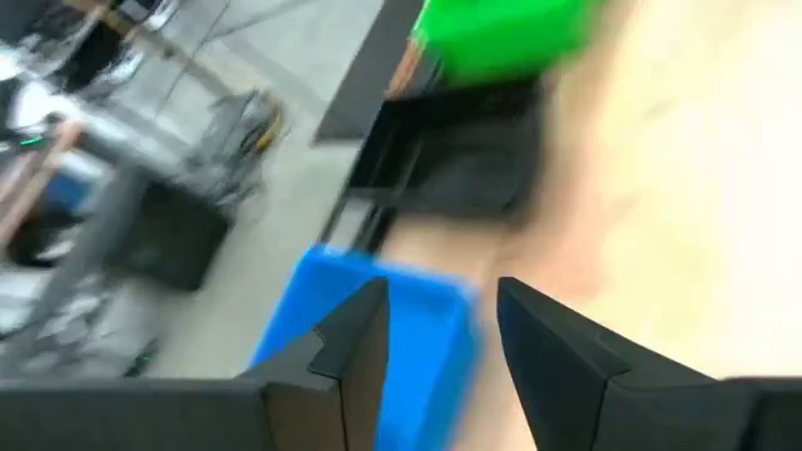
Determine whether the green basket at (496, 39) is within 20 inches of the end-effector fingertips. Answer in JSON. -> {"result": true}
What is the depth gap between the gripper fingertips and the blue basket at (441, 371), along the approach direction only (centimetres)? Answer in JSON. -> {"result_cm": 8.6}
